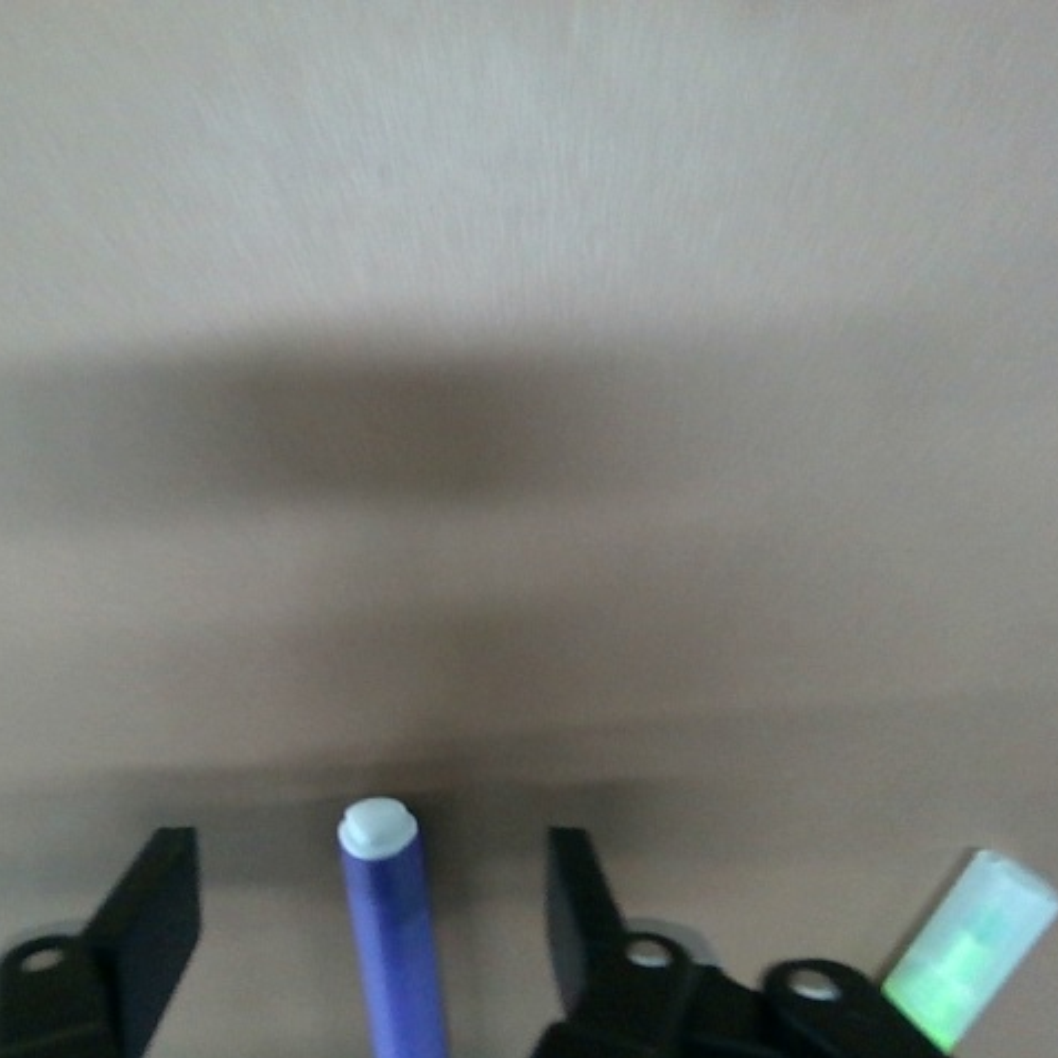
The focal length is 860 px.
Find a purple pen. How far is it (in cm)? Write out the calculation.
Pixel: (389, 930)
Endpoints: (354, 937), (433, 927)
Apparent size = sqrt((433 - 354)^2 + (937 - 927)^2) = 80 px
True size ≈ 1.6 cm
Distance from the camera = focal length * true size / apparent size = 860 * 1.6 / 80 = 17.2 cm
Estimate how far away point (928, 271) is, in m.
0.14
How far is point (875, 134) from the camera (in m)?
0.14
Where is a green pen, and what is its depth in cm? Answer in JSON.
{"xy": [972, 948], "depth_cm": 17.3}
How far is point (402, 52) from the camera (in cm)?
13.6
